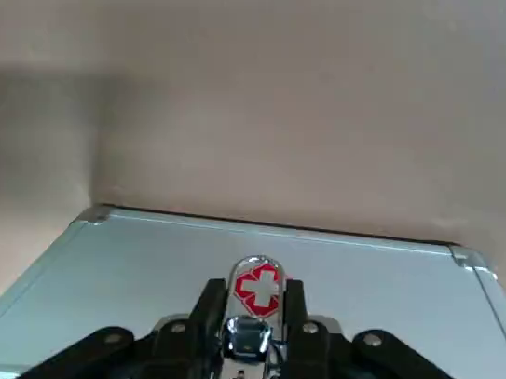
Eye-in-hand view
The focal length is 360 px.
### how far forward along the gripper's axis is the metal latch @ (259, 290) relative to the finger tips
0.8 cm.

